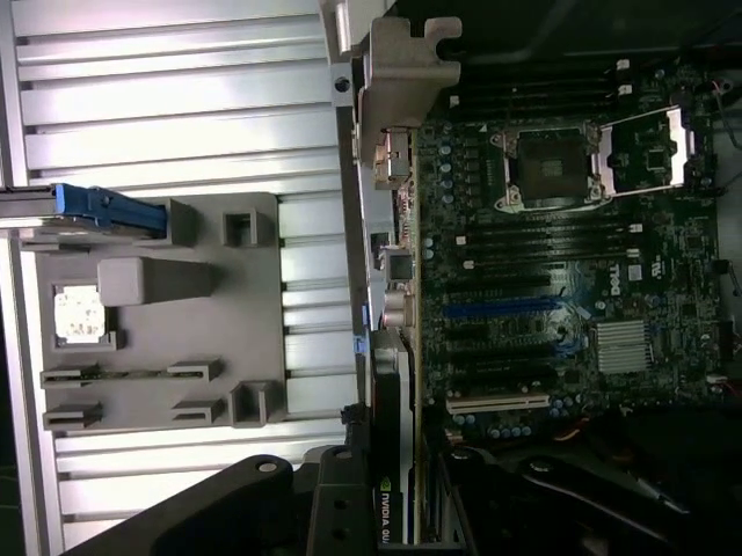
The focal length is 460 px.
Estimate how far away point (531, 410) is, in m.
0.395
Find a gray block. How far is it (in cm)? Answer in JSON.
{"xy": [130, 280], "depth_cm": 26.8}
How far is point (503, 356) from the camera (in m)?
0.395
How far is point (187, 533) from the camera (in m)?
0.080
